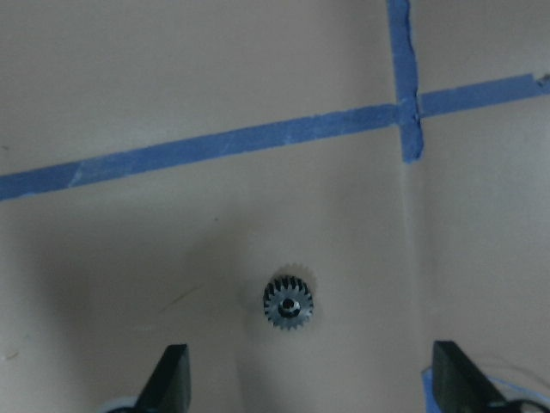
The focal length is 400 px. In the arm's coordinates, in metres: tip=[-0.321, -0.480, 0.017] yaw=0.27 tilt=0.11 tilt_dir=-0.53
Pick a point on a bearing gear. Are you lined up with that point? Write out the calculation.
Bearing gear: pixel (287, 296)
Spot straight below the gripper: (301, 327)
Gap right in the image ≈ -0.006 m
Gap up in the image ≈ 0.015 m
Image right, in the arm's axes = (cos(yaw), sin(yaw)) = (cos(0.27), sin(0.27)) = (0.964, 0.267)
Image up, in the arm's axes = (-sin(yaw), cos(yaw)) = (-0.267, 0.964)
Move = gap right · image right + gap up · image up = -0.006 · (0.964, 0.267) + 0.015 · (-0.267, 0.964) = (-0.010, 0.013) m
Target = tip + move = (-0.321, -0.480) + (-0.010, 0.013) = (-0.331, -0.467) m
Length of the move = √((-0.010)² + 0.013²) = 0.016 m
Lined up (within 0.02 m)? 0.016 < 0.02, so yes
